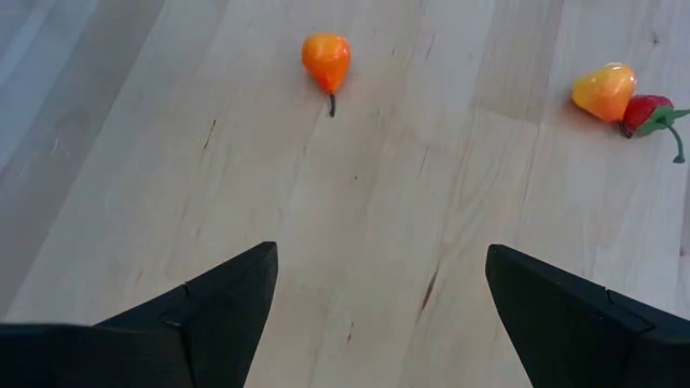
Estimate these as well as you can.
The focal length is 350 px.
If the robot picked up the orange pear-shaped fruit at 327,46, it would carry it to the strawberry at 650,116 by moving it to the right in the frame.
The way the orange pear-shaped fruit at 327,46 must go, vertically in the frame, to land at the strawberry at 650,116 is down.
